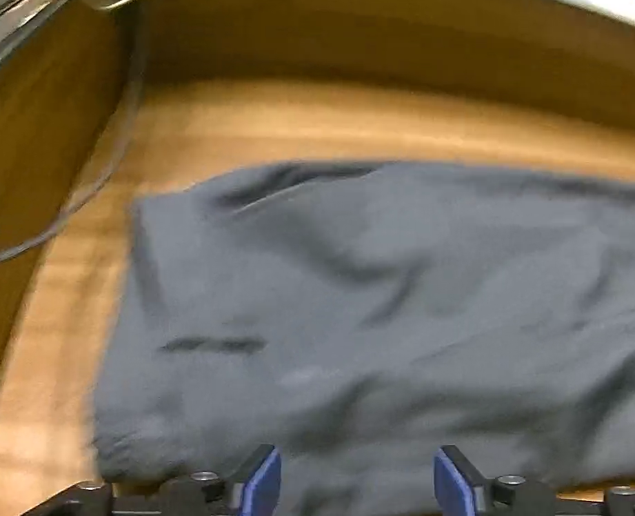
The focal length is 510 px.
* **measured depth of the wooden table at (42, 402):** 21.4 centimeters
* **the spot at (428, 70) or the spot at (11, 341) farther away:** The spot at (428, 70)
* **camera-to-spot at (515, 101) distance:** 43.9 centimeters
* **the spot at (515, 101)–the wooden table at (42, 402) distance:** 44.0 centimeters
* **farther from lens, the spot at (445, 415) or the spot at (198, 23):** The spot at (198, 23)
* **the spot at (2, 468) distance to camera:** 19.1 centimeters
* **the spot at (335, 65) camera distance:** 43.2 centimeters
